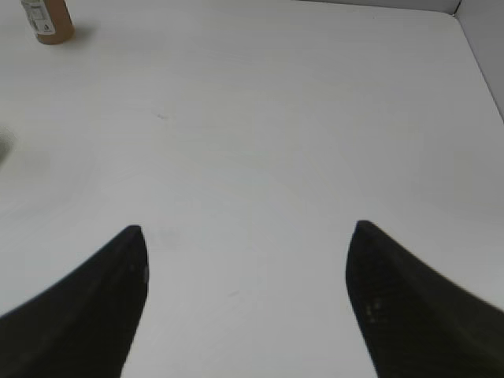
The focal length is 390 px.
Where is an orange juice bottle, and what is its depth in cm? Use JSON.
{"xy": [45, 23], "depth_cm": 49.8}
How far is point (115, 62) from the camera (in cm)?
50.6
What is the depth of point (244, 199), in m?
0.38
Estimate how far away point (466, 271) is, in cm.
34.6
